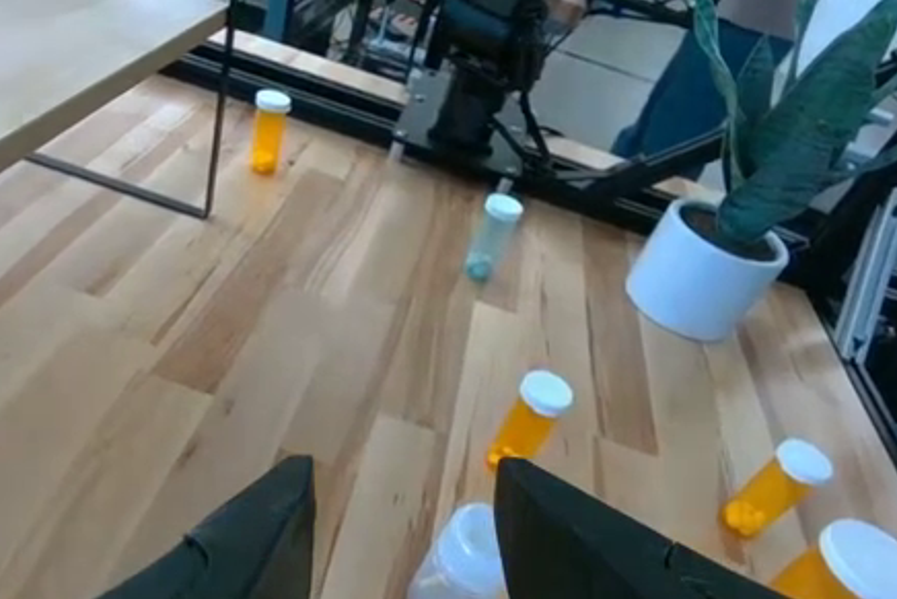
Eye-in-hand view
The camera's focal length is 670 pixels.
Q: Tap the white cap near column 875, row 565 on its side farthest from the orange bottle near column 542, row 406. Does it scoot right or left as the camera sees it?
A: left
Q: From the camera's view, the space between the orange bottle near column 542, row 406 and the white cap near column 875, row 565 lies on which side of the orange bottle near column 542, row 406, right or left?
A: right
